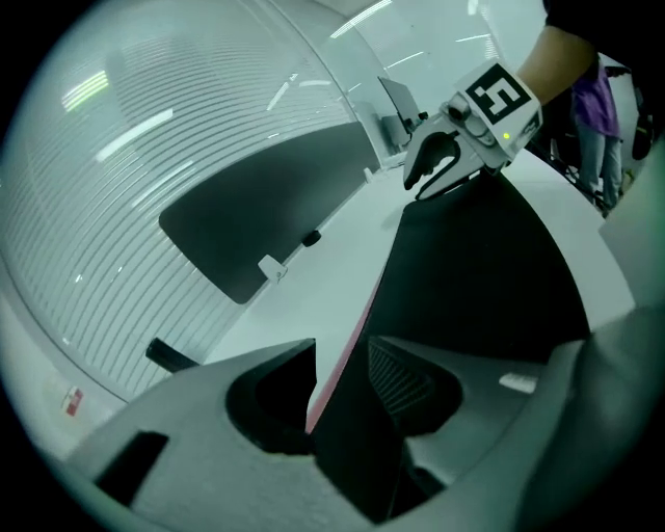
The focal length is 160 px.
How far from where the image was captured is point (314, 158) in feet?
1.307

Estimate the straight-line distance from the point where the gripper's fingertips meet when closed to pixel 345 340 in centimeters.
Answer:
5.3

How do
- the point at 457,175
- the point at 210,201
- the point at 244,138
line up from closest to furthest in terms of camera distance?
the point at 457,175 < the point at 210,201 < the point at 244,138

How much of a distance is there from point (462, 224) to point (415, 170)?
97mm

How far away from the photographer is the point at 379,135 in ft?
2.500

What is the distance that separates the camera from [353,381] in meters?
0.124

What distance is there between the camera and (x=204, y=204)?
227 millimetres

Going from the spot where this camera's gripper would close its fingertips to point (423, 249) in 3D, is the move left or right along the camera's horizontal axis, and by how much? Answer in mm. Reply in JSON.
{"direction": "right", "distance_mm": 94}

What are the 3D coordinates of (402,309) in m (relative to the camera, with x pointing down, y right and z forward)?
(0.045, 0.064, 0.143)

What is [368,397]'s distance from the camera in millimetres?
100

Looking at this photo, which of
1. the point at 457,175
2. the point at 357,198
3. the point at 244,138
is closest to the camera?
the point at 457,175

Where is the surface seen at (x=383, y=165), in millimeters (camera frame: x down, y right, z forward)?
(-443, 215, 632)

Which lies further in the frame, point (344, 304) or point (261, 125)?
point (261, 125)

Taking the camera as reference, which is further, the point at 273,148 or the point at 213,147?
the point at 273,148

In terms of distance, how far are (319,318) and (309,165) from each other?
39.3 centimetres

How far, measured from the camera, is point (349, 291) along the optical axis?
0.209m

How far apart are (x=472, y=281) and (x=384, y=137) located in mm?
1071

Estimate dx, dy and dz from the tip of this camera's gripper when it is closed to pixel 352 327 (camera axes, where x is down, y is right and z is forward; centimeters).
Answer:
(1.7, 1.0, 5.3)

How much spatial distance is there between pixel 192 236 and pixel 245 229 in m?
0.101

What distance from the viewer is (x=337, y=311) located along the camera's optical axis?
0.633 feet

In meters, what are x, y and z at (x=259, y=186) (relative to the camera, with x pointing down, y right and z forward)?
(-0.165, -0.167, 0.300)

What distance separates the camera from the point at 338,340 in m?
0.160

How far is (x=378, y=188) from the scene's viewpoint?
18.84 inches

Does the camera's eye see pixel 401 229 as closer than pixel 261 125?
Yes

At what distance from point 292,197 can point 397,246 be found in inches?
10.88

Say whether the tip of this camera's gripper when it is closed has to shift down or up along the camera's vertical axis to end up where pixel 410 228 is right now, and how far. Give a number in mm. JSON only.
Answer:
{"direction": "up", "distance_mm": 109}

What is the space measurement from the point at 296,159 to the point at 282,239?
0.217 m
